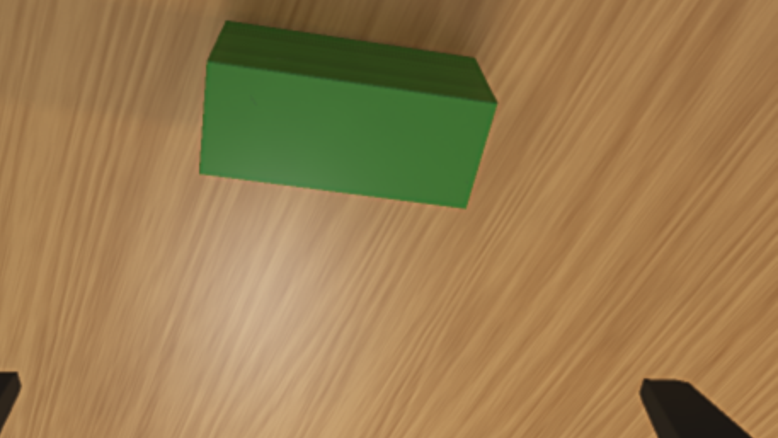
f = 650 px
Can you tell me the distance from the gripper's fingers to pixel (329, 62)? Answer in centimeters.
9.9cm
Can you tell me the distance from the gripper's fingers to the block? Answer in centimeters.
8.5cm
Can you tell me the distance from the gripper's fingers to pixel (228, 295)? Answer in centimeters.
15.5cm
